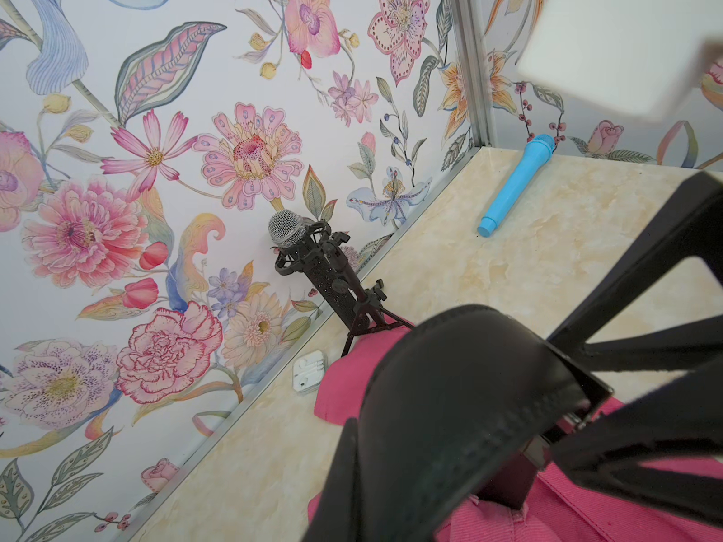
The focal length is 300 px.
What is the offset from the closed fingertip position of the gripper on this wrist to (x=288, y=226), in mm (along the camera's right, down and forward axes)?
(-99, -105, 313)

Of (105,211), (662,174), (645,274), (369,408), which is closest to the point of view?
(369,408)

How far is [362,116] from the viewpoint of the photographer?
0.536 meters

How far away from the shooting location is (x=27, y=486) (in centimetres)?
41.5

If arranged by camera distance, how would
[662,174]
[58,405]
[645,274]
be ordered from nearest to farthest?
[645,274], [58,405], [662,174]

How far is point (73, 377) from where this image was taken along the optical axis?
0.403m

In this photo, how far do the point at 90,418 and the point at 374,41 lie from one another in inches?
26.84

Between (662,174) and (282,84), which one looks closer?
(282,84)

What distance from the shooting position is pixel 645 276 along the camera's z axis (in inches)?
4.03

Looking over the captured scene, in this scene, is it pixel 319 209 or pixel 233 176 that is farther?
pixel 319 209

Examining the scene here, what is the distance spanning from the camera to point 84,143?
0.337 metres

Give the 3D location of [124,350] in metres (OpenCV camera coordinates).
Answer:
(-0.324, 0.101, 0.427)

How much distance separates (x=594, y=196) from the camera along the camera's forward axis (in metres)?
0.499

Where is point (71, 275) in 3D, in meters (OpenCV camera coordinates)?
(-0.342, 0.004, 0.367)

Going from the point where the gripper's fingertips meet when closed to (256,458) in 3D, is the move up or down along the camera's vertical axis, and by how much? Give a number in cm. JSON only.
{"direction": "down", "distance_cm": 21.6}

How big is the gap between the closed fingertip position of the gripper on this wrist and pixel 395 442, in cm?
3.9

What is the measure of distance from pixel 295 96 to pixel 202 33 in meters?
0.130

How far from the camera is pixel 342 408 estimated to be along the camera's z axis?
43.6 centimetres

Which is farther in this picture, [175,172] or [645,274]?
[175,172]

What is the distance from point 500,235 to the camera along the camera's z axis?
1.734ft

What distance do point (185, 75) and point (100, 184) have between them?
0.156m

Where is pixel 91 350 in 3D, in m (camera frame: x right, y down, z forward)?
(-0.349, 0.096, 0.405)

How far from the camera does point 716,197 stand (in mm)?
88

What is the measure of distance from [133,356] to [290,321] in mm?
234

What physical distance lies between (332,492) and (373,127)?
0.571m

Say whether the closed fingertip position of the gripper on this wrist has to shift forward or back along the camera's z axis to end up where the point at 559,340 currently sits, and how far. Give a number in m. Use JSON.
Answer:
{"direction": "forward", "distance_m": 0.028}

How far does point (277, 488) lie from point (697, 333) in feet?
1.560
